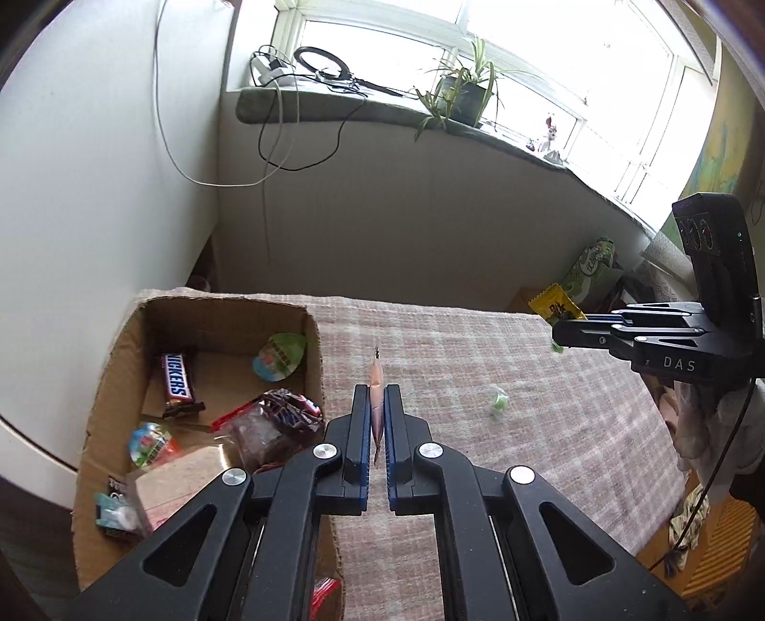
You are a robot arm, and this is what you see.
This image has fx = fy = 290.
Looking at this picture, how long is the egg-shaped green pack?
Measured end to end, the egg-shaped green pack is approximately 5.2 cm.
Which is nearest the camera out of the egg-shaped green pack and the green candy?
Between the green candy and the egg-shaped green pack, the nearer to the camera turns out to be the egg-shaped green pack.
Along the viewing direction, how far away is the cardboard box?
The camera sees the cardboard box at a depth of 21.8 cm.
